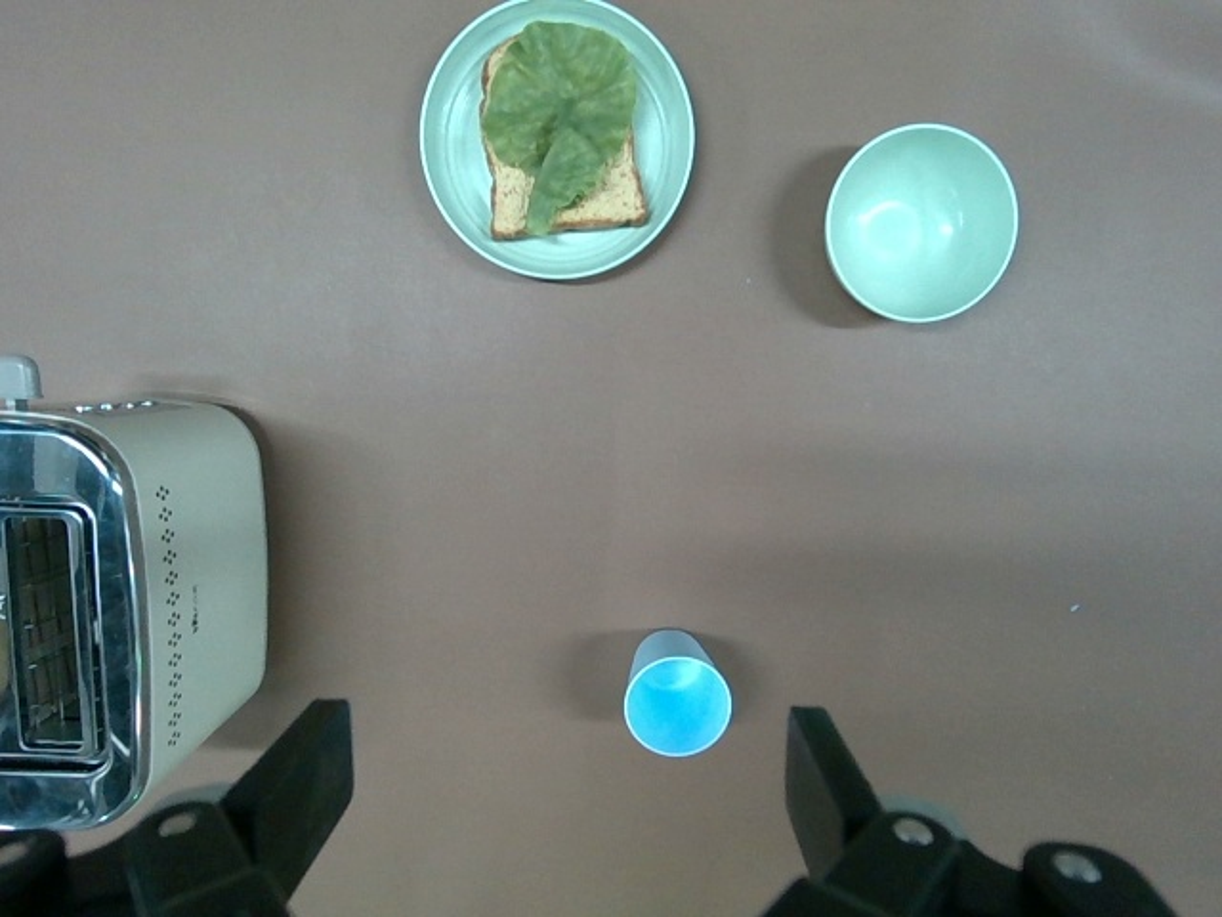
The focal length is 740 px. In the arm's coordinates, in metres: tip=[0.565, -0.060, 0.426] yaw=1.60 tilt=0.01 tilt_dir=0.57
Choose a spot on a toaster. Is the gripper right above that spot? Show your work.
Toaster: at (126, 602)
Going straight down, the gripper lands at: (601, 492)
Gap right in the picture ~ -0.271 m
Gap up in the picture ~ -0.034 m
Picture right, in the arm's axes = (cos(yaw), sin(yaw)) = (cos(1.60), sin(1.60)) = (-0.029, 1.000)
Picture up, in the arm's axes = (-sin(yaw), cos(yaw)) = (-1.000, -0.029)
Move = gap right * picture right + gap up * picture up = -0.271 * (-0.029, 1.000) + (-0.034) * (-1.000, -0.029) = (0.042, -0.270) m
Target = tip + move = (0.565, -0.060) + (0.042, -0.270) = (0.607, -0.330) m
Distance to move = sqrt(0.042**2 + (-0.270)**2) = 0.273 m
Lined up (within 0.02 m)? 0.273 >= 0.02, so no
